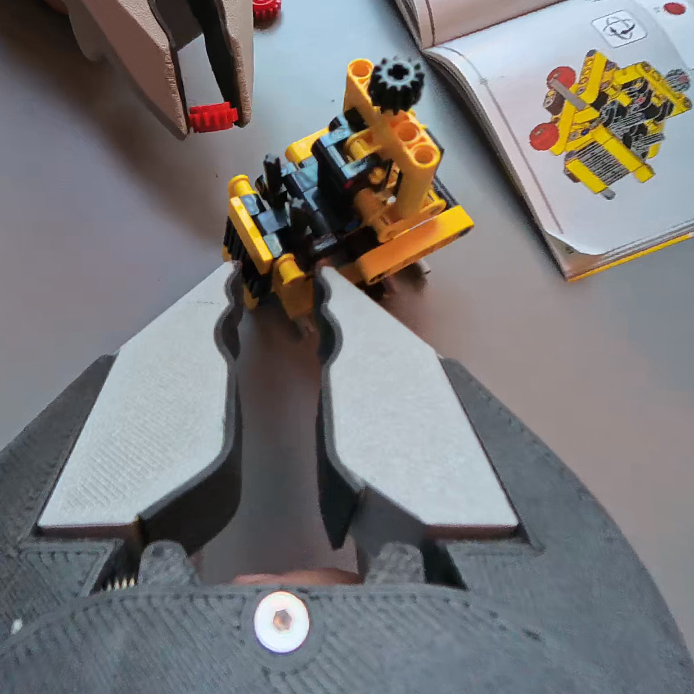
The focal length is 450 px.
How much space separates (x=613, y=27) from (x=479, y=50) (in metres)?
0.052

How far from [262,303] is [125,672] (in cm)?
13.2

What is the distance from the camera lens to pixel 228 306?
107 millimetres

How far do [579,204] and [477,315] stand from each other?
58 millimetres

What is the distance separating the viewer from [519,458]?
0.265ft

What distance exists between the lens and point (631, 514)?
15.8 centimetres

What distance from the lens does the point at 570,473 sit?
0.079 m

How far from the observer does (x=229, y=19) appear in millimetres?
134

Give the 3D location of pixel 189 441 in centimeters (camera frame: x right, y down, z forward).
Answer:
(-2.7, 1.5, 7.4)

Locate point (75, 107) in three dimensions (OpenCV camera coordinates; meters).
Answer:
(-0.126, -0.111, 0.184)

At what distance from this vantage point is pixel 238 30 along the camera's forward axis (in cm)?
13.6

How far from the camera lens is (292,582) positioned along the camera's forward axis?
14.2 centimetres

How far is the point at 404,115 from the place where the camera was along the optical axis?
0.363ft

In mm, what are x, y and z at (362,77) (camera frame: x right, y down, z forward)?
(3, -70, 113)

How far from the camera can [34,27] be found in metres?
0.193
